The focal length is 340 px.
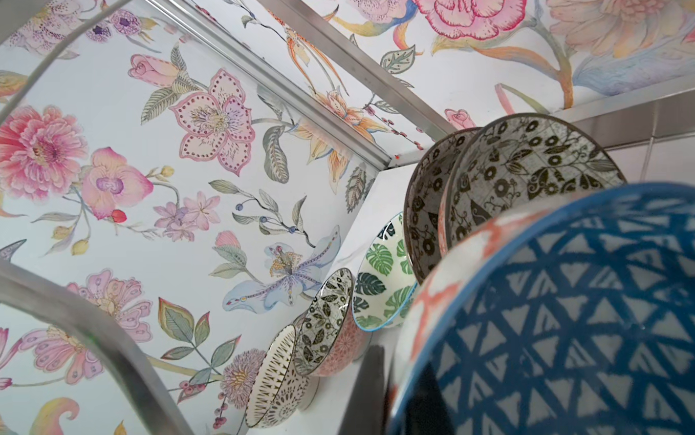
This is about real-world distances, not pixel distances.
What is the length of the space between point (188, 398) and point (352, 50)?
62.4cm

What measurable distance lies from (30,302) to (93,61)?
562mm

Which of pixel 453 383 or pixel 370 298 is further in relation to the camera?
pixel 370 298

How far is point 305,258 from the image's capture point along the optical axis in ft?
2.329

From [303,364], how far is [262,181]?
1.143 ft

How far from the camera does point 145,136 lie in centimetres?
61.3

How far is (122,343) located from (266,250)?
1.632 feet

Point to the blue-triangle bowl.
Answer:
[604,329]

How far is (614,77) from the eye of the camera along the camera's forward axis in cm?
27.1

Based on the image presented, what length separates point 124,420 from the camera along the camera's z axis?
24.53 inches

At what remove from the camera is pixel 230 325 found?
669mm

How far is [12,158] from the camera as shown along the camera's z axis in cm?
56.2

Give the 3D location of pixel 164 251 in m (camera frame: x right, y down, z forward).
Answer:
(-0.299, 0.048, 0.631)

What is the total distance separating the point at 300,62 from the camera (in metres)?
0.576

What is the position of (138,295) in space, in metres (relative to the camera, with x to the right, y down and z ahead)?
(-0.329, 0.110, 0.621)

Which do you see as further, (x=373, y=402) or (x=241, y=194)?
(x=241, y=194)

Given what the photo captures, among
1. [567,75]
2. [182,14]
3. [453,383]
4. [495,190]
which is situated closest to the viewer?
[453,383]

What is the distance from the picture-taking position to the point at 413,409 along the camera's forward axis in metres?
0.075
